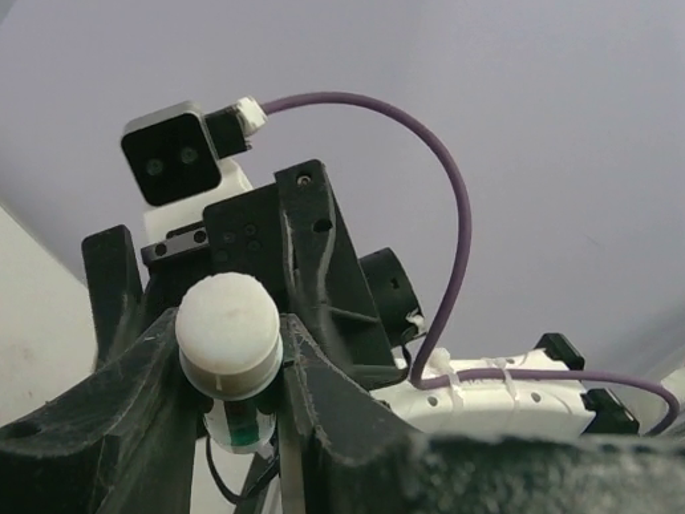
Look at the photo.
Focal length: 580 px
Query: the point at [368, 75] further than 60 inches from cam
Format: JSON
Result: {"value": false}
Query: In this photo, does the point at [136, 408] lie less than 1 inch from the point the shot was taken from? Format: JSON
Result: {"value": false}
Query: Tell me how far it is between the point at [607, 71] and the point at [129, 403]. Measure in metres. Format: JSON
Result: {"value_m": 0.829}
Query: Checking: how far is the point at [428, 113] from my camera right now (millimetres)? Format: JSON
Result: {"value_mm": 794}
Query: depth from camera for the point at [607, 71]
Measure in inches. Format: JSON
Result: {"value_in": 30.8}
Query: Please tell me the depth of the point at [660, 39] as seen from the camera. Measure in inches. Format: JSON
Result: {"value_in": 30.4}
